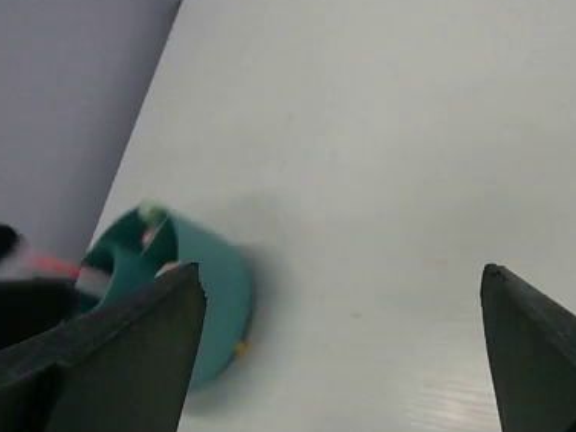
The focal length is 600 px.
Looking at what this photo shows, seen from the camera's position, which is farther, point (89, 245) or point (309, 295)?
point (89, 245)

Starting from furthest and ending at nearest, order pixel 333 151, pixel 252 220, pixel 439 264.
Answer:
pixel 252 220 → pixel 333 151 → pixel 439 264

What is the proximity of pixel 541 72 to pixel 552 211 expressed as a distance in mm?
113

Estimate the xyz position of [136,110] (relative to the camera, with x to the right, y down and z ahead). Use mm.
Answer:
(-210, -149, 871)

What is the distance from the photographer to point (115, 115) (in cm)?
84.8

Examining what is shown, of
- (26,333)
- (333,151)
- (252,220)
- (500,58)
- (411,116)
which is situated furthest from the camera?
(252,220)

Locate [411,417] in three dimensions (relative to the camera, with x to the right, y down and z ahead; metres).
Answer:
(0.080, 0.130, 0.380)

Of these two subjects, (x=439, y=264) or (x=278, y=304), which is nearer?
(x=439, y=264)

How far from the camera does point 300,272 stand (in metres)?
0.499

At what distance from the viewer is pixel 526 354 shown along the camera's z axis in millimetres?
104

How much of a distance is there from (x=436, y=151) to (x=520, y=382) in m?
0.360

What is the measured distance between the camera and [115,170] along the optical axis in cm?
84.4

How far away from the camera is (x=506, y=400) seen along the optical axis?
0.119 meters

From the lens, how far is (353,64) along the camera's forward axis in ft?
1.845

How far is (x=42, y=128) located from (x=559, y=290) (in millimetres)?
656

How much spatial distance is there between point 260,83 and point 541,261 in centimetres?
39.0

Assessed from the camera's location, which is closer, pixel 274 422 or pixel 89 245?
pixel 274 422

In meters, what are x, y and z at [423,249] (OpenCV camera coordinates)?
(0.098, 0.024, 0.425)

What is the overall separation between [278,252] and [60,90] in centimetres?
43.5

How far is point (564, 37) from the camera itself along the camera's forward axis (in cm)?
41.3

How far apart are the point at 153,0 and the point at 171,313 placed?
2.815 feet

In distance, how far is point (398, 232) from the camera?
17.61 inches

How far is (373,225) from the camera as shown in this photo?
46.6 centimetres
